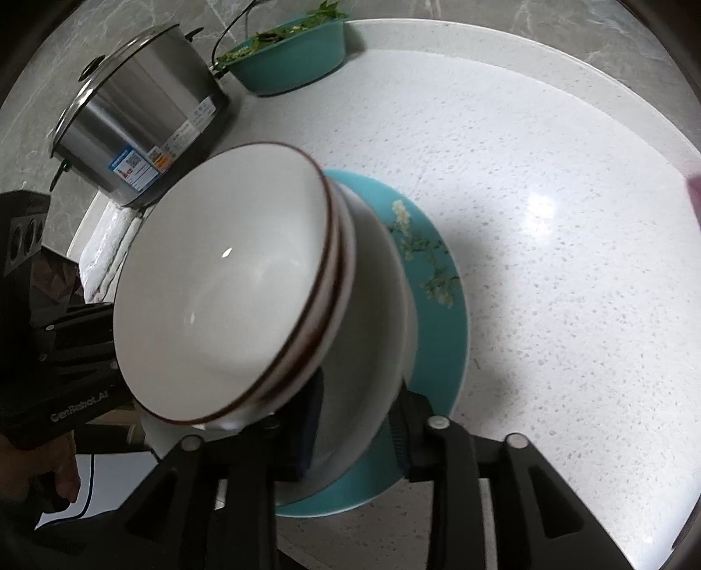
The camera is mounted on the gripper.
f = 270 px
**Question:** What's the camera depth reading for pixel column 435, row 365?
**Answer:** It's roughly 10.2 cm from the lens.

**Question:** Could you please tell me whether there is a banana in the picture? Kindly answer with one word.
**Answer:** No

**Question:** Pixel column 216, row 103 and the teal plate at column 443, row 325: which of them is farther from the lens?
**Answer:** Looks like pixel column 216, row 103.

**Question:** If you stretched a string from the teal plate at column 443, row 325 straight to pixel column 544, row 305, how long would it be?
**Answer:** Approximately 8.1 cm.

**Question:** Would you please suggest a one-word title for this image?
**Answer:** Dishes

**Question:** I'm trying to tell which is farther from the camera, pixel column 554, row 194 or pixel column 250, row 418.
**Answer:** My answer is pixel column 554, row 194.

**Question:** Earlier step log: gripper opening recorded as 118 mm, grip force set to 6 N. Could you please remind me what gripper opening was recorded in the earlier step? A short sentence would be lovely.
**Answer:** The recorded gripper opening was 118 mm.

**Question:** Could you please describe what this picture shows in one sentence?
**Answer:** A black gripper is at a stack of pale bowls with brown rims resting on larger dishes, including a teal plate with a floral pattern, on a speckled white countertop with a metal pot and a green container of leafy greens behind.

